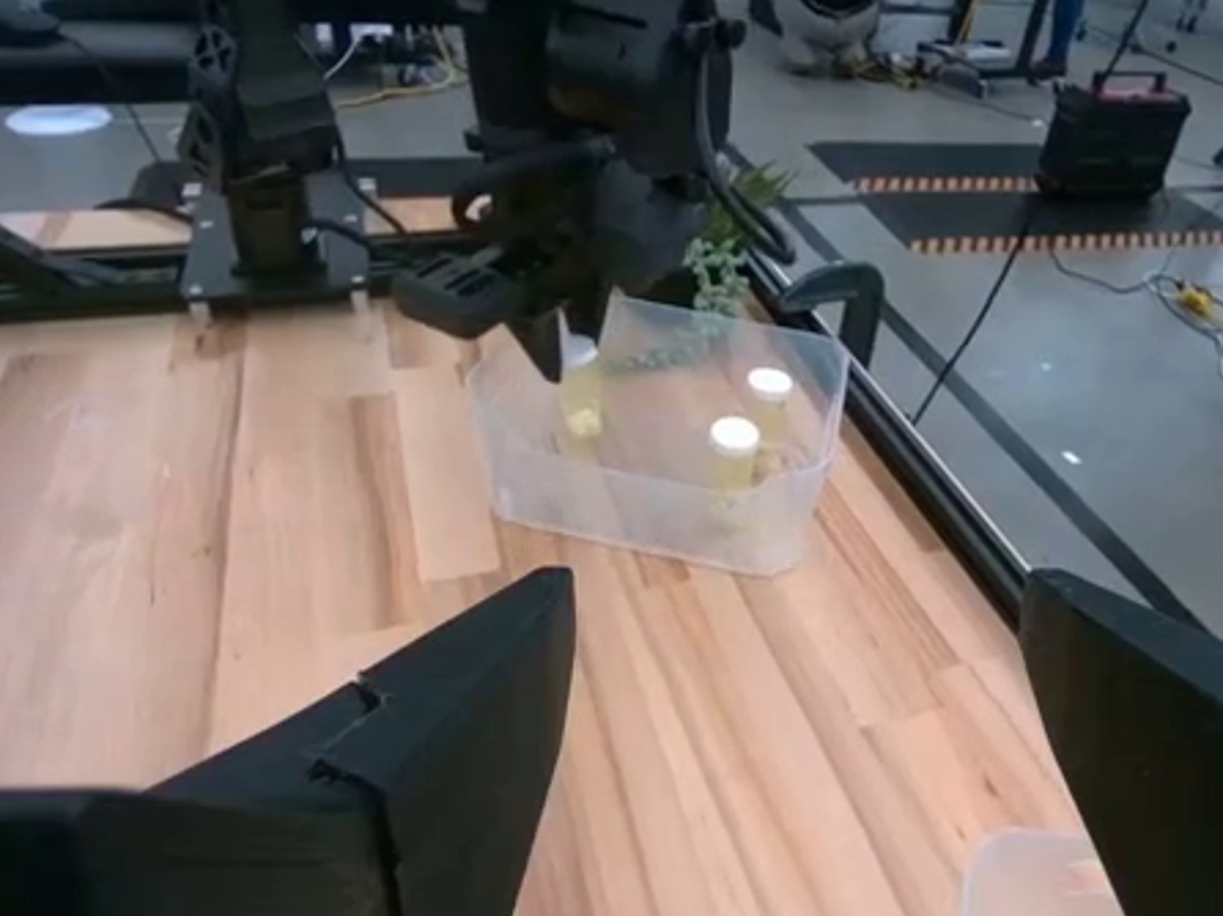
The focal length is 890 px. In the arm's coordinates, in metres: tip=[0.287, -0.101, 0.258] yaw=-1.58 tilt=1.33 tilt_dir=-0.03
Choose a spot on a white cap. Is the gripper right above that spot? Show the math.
White cap: pixel (736, 434)
Spot straight below the gripper: below the image
Gap right in the image ≈ 0.012 m
Gap up in the image ≈ 0.318 m
Image right, in the arm's axes = (cos(yaw), sin(yaw)) = (cos(-1.58), sin(-1.58)) = (-0.009, -1.000)
Image up, in the arm's axes = (-sin(yaw), cos(yaw)) = (1.000, -0.009)
Move = gap right × image right + gap up × image up = 0.012 × (-0.009, -1.000) + 0.318 × (1.000, -0.009) = (0.318, -0.015) m
New position = tip + move = (0.287, -0.101) + (0.318, -0.015) = (0.605, -0.116) m
Distance to move = √(0.318² + (-0.015)²) = 0.318 m
Lined up (within 0.02 m)? 0.318 ≥ 0.02, so no
